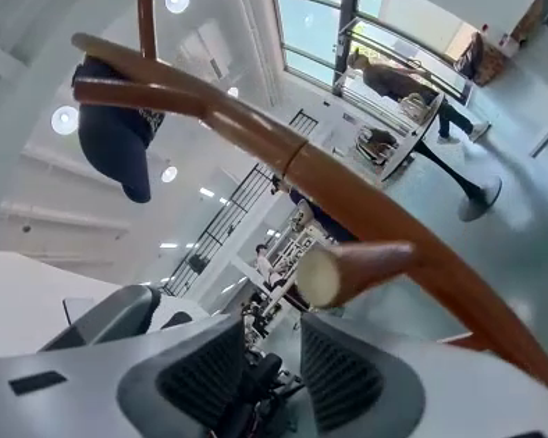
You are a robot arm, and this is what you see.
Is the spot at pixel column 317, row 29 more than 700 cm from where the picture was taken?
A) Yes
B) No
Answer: B
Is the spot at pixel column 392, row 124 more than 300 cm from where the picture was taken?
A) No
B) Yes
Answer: B
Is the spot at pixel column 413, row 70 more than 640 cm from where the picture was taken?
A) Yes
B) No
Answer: B
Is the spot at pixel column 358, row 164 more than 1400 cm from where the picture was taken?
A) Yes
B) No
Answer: B
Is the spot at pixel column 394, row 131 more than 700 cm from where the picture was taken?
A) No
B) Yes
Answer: A
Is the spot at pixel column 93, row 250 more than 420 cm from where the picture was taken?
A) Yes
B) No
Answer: A
